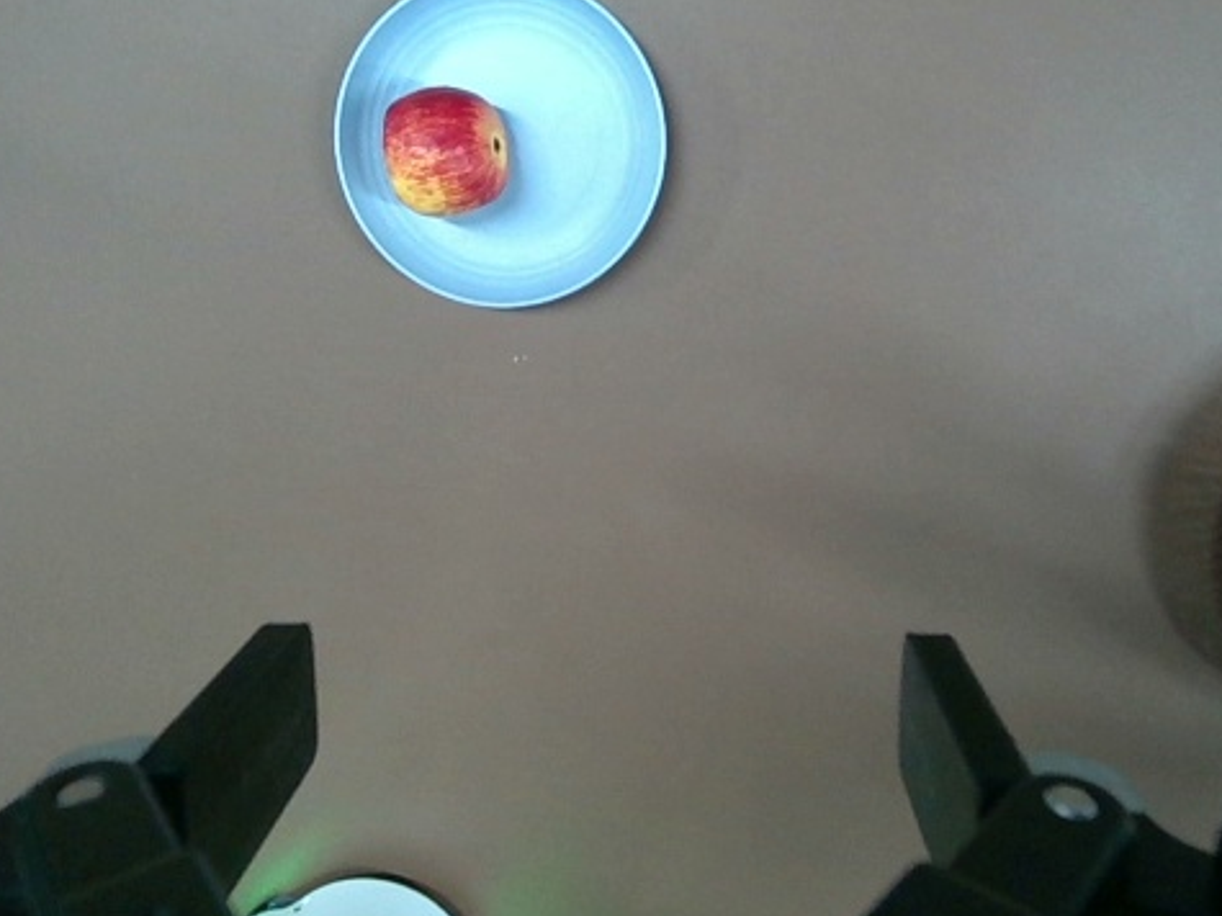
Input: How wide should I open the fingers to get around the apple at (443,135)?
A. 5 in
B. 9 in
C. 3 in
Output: C.
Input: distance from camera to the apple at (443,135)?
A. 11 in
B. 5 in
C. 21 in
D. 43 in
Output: C.
